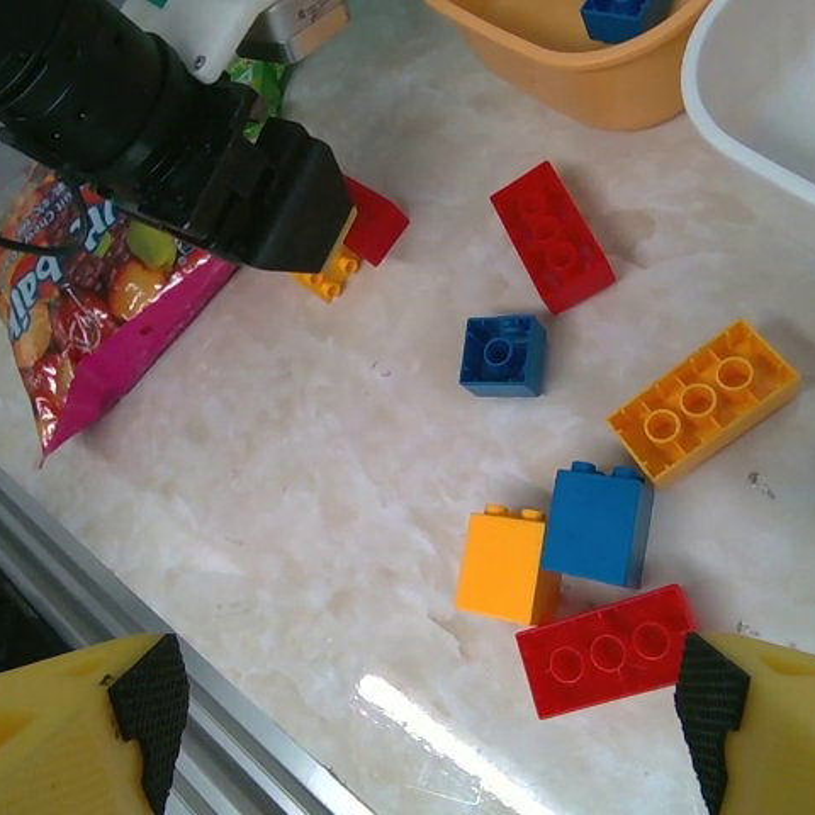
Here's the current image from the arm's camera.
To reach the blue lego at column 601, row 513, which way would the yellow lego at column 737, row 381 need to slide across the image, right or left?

left

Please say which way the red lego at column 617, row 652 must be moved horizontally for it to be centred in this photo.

left

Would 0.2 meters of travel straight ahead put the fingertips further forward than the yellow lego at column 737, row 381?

yes

